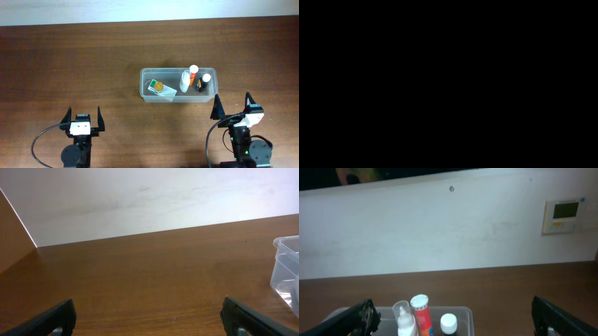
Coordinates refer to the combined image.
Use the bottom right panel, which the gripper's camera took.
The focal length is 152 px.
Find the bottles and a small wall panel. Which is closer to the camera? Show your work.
Bottles: at (421, 315), depth ≈ 28.4 cm
Small wall panel: at (563, 215), depth ≈ 55.2 cm
Comparison: 28.4 < 55.2
Answer: bottles
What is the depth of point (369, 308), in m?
0.082
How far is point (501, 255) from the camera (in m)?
0.639
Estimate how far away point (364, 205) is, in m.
0.598
